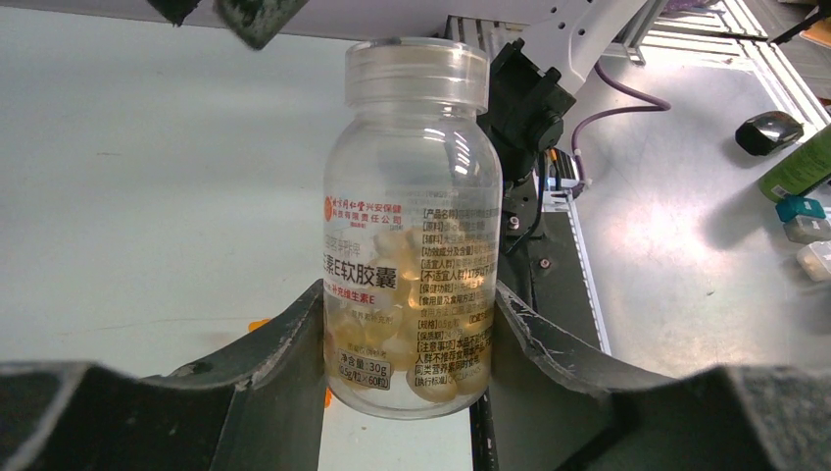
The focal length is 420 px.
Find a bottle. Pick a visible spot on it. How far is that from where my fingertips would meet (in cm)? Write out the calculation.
Where the fingertips would meet: at (414, 290), depth ≈ 14.9 cm
Bottle: at (414, 172), depth ≈ 10.1 cm
Ahead = object depth − fingertip depth = 10.1 − 14.9 = -4.8 cm
Right of the fingertips ≈ 0.1 cm
Down from the fingertips ≈ -3.4 cm
Distance = √(ahead² + right² + down²) = √((-4.8)² + 0.1² + (-3.4)²) = 5.9 cm
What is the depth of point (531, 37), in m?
0.378
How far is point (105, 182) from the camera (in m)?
0.443
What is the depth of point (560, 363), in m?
0.076
